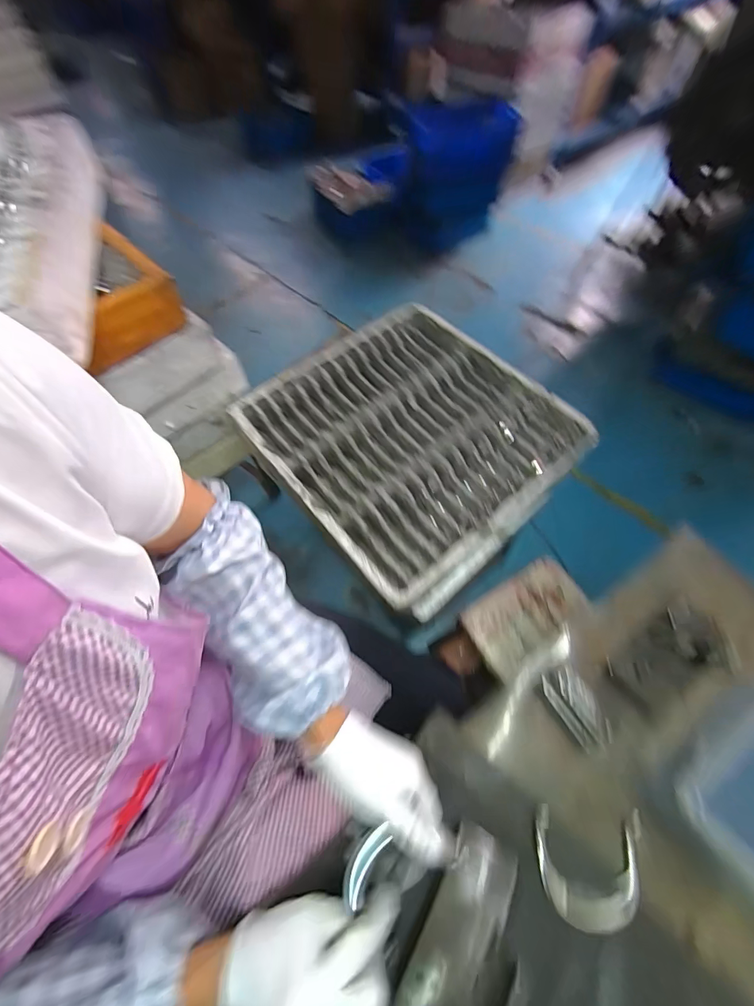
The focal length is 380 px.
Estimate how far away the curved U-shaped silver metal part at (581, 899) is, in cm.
33.6
